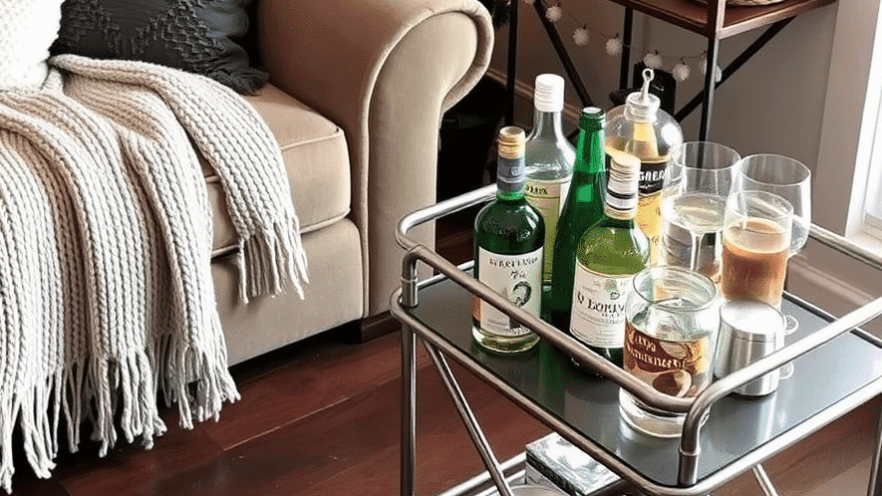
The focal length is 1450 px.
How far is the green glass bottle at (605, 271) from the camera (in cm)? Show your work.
Endpoints: (638, 158), (589, 346)
Real size ≈ 22.3 cm
Size in the image = √((638 - 589)² + (346 - 158)²) = 194 px
Distance from the camera = focal length × real size / size in the image = 1450 × 22.3 / 194 = 166.7 cm
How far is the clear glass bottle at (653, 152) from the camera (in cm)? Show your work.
Endpoints: (644, 69), (655, 263)
Real size ≈ 23.2 cm
Size in the image = √((655 - 644)² + (263 - 69)²) = 194 px
Distance from the camera = focal length × real size / size in the image = 1450 × 23.2 / 194 = 173.4 cm
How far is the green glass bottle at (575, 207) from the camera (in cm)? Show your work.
Endpoints: (602, 111), (556, 327)
Real size ≈ 26.5 cm
Size in the image = √((602 - 556)² + (327 - 111)²) = 221 px
Distance from the camera = focal length × real size / size in the image = 1450 × 26.5 / 221 = 173.9 cm
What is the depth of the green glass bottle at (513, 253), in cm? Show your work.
Endpoints: (515, 126), (505, 353)
Real size ≈ 27.3 cm
Size in the image = √((515 - 505)² + (353 - 126)²) = 227 px
Distance from the camera = focal length × real size / size in the image = 1450 × 27.3 / 227 = 174.4 cm
